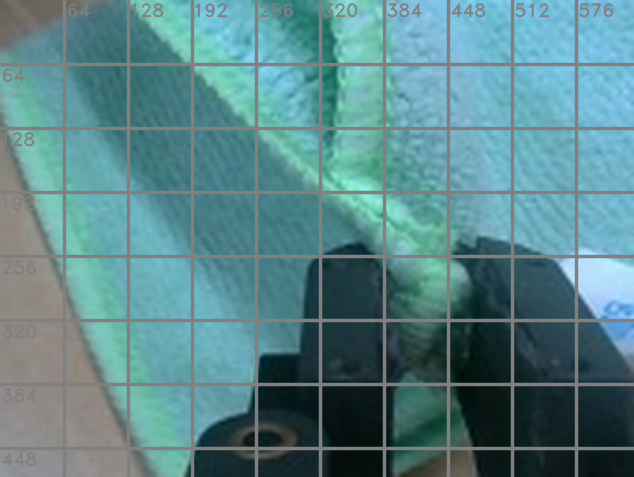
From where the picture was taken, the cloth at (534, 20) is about 13 centimeters away.
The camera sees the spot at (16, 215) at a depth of 17 centimeters.
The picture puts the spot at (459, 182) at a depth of 11 centimeters.
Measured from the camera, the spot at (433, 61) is 11 centimeters away.
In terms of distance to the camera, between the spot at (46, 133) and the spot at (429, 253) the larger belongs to the spot at (46, 133).
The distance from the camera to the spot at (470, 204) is 11 centimeters.
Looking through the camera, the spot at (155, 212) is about 16 centimeters away.
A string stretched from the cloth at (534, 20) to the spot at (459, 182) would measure 4 centimeters.
